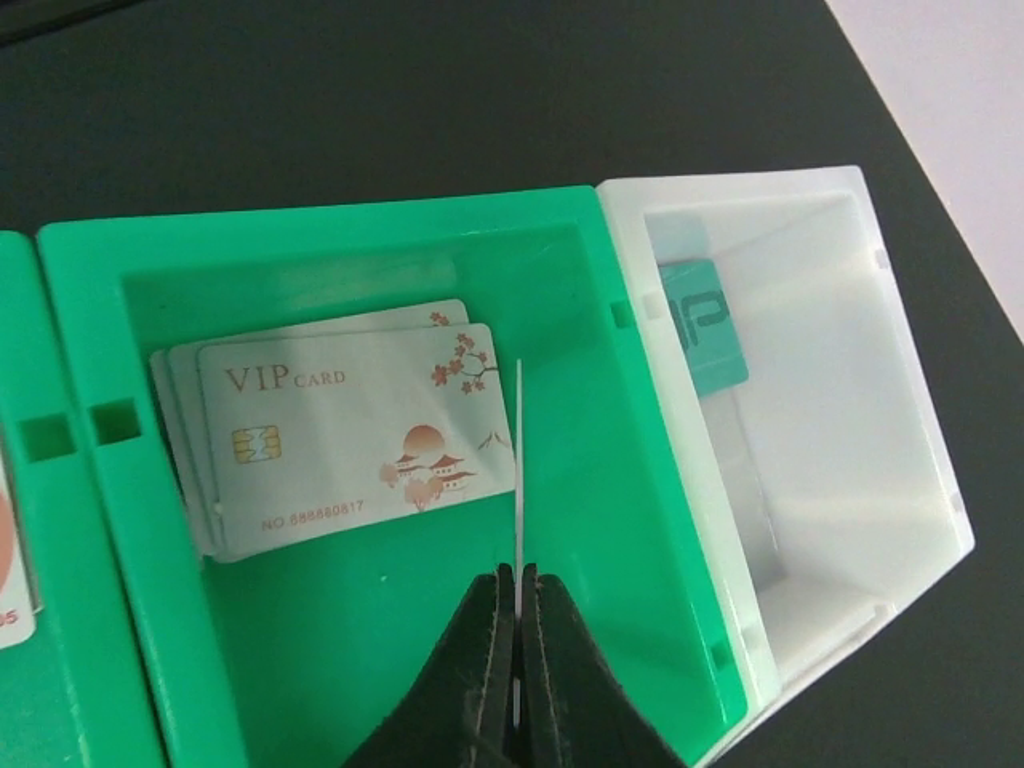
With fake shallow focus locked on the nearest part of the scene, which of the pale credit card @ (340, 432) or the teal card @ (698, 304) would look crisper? The pale credit card.
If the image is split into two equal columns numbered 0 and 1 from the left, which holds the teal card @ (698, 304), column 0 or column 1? Column 1.
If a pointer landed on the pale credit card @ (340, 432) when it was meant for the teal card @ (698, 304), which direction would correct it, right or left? Right.
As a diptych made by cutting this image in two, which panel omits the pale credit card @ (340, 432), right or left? Right.
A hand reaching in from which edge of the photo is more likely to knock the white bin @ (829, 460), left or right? Right.
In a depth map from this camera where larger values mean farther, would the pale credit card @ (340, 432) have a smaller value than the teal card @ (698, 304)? Yes.
